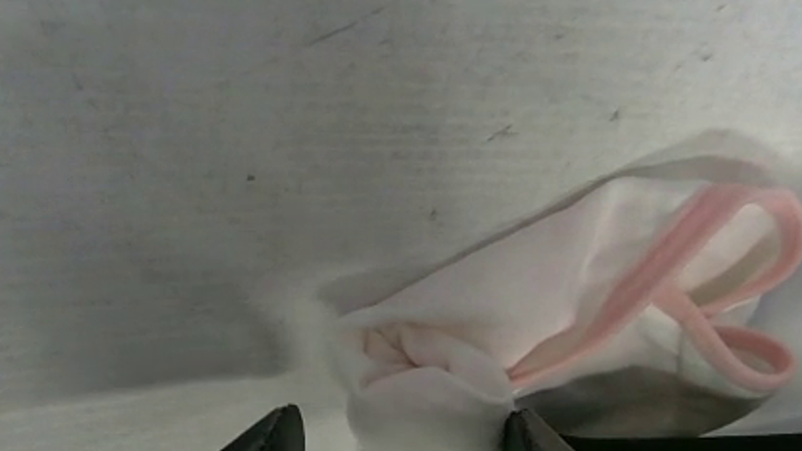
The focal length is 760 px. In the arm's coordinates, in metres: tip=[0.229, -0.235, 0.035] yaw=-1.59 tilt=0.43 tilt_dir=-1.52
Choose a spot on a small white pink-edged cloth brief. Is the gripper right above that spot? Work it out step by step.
Small white pink-edged cloth brief: pixel (599, 317)
Spot straight below the gripper: (391, 392)
Offset right in the image ≈ 0.053 m
Offset up in the image ≈ -0.006 m (measured in the arm's xy plane; from this camera angle, the point appears above the landing spot)
Image right, in the arm's axes = (cos(yaw), sin(yaw)) = (cos(-1.59), sin(-1.59)) = (-0.019, -1.000)
Image up, in the arm's axes = (-sin(yaw), cos(yaw)) = (1.000, -0.019)
Move = offset right × image right + offset up × image up = 0.053 × (-0.019, -1.000) + (-0.006) × (1.000, -0.019) = (-0.007, -0.053) m
Target = tip + move = (0.229, -0.235) + (-0.007, -0.053) = (0.222, -0.288) m
Length of the move = √((-0.007)² + (-0.053)²) = 0.053 m
Lined up (within 0.02 m)? 0.053 ≥ 0.02, so no
